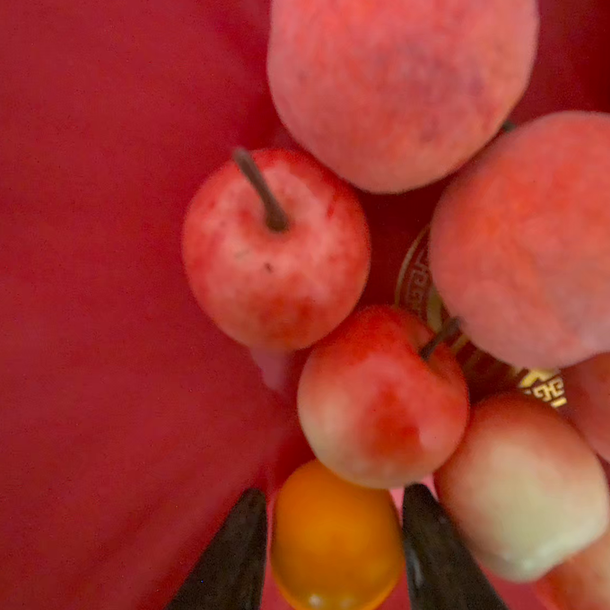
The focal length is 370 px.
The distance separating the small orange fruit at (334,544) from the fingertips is 16 millimetres.
